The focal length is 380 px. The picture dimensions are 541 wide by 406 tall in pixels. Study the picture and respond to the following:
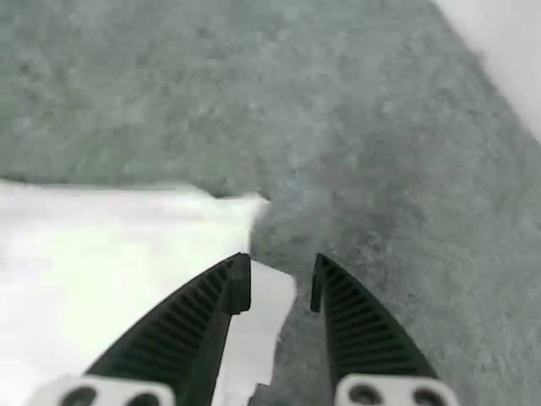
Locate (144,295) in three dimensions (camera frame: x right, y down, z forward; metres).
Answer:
(-0.050, 0.035, 0.143)

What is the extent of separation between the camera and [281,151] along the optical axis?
0.164 metres

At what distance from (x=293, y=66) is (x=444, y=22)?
0.297 ft

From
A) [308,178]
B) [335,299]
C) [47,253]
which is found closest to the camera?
[335,299]

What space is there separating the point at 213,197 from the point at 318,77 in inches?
2.84

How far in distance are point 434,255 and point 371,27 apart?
4.51 inches

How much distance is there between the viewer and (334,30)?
0.175m

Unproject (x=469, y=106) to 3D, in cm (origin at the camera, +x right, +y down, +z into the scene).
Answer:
(10.0, -5.1, 20.2)

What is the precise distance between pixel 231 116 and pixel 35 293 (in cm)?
9.6

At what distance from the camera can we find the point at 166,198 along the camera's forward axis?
0.482 ft

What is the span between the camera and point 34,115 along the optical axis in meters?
0.132

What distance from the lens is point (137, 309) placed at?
0.143 meters

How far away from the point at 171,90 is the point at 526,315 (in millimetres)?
217

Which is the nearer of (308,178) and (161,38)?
(161,38)

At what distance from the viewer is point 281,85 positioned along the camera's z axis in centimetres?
16.5

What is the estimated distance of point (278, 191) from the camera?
0.163 meters

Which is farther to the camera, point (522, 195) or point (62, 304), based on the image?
point (522, 195)

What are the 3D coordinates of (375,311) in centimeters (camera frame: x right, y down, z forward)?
(2.5, 2.8, 9.9)

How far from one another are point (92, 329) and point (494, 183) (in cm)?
20.3

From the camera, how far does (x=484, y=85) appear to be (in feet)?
0.676

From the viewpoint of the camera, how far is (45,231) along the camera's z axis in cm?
13.3

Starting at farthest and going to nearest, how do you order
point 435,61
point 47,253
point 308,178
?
point 435,61
point 308,178
point 47,253

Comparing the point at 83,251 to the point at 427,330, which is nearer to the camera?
the point at 83,251
